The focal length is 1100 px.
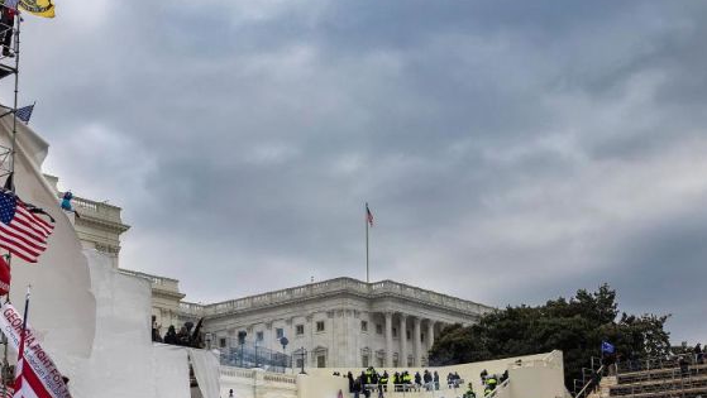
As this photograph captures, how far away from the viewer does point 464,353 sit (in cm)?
7671

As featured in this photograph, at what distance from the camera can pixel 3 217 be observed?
1905cm

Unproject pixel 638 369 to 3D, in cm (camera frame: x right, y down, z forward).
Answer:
(1361, 819, 5231)

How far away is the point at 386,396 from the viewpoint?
56.5m

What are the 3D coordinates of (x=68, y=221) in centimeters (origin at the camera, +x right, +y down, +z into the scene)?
(-738, 60, 2833)

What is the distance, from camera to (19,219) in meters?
19.3

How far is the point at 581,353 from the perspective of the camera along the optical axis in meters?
68.2

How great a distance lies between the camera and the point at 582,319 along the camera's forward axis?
69.2 metres

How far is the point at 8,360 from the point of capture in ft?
85.8

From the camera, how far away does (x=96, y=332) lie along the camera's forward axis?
28.1m

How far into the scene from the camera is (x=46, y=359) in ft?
58.7
